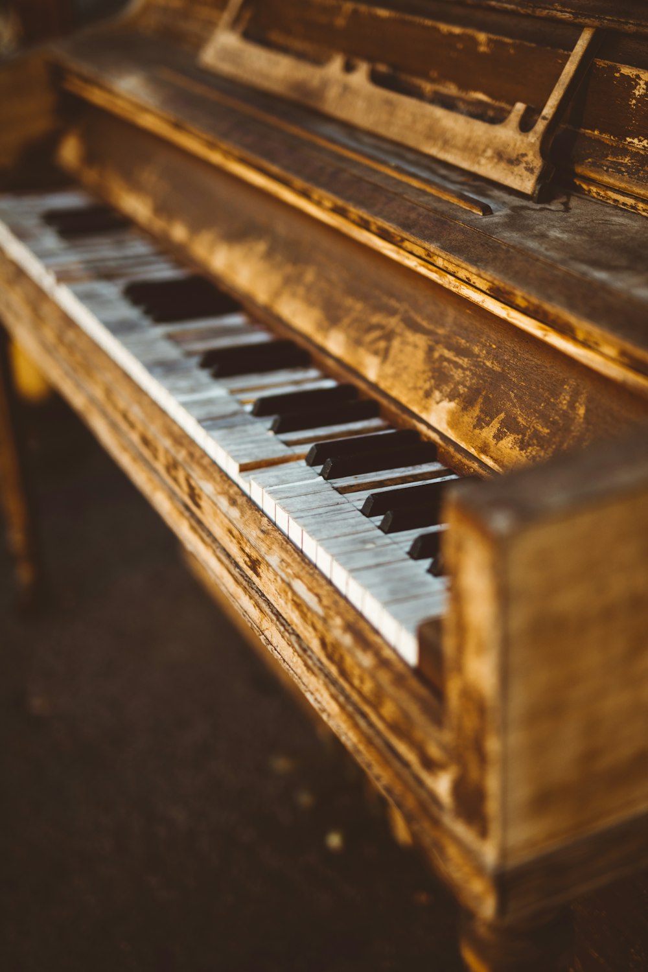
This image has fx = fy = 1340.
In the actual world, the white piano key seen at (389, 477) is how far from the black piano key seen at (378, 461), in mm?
19
